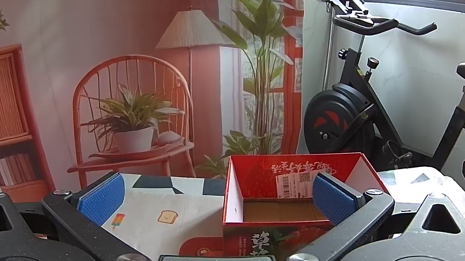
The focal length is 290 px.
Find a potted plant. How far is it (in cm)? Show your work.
Location: (128, 123)
Edge pixels: (105, 145), (152, 93)
Size in pixels = √((152 − 105)² + (145 − 93)²) = 70 px
Real size ≈ 24.0 cm
Distance = focal length × real size / size in pixels = 290 × 24.0 / 70 = 99.4 cm
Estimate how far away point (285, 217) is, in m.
0.603
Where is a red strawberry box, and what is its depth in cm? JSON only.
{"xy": [271, 214], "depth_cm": 61.5}
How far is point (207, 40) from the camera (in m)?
0.989
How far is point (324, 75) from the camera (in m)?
1.680
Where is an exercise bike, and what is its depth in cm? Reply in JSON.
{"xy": [345, 116], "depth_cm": 132.5}
